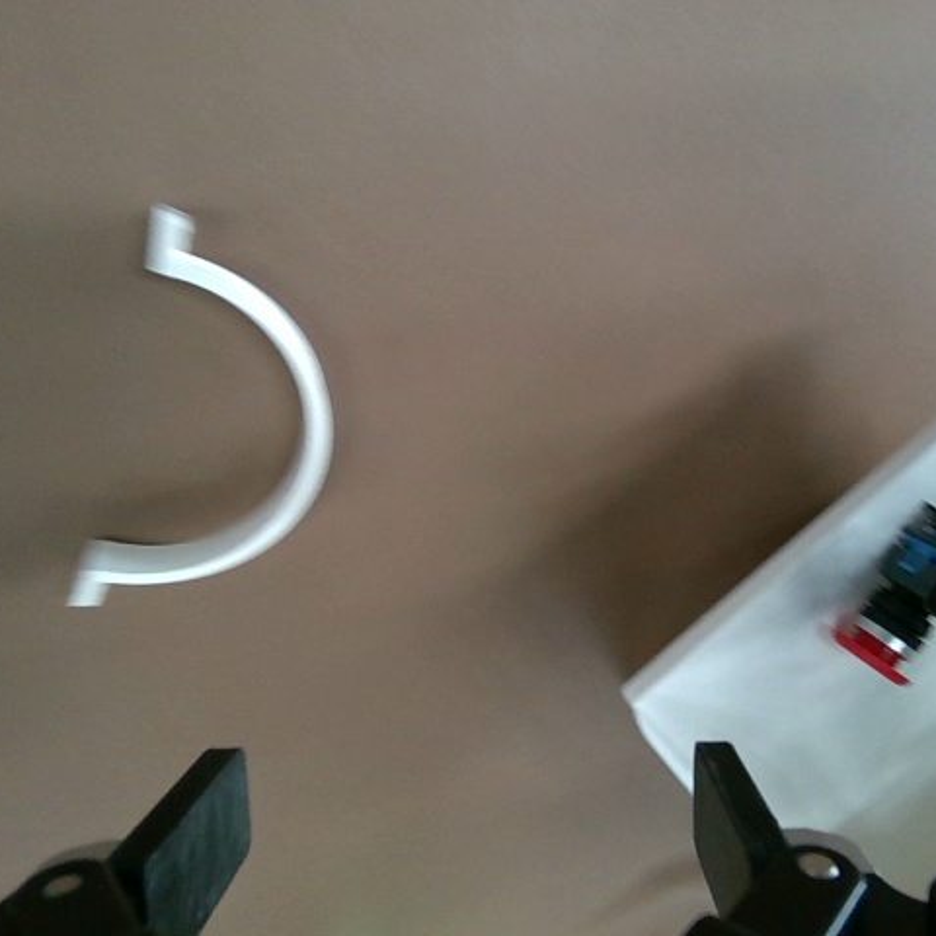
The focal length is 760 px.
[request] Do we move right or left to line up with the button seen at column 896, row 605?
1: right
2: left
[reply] 1
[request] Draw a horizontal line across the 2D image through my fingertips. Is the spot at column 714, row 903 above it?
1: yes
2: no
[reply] 2
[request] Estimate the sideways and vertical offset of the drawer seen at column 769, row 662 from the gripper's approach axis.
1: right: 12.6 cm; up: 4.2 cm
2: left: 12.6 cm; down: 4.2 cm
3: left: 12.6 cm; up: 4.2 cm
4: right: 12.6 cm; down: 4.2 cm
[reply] 4
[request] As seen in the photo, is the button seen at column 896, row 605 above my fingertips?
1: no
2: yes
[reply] 2
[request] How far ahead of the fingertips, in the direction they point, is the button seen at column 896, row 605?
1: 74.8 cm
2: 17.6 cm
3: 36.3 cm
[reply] 2
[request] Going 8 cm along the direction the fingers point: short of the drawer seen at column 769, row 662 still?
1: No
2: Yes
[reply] 2
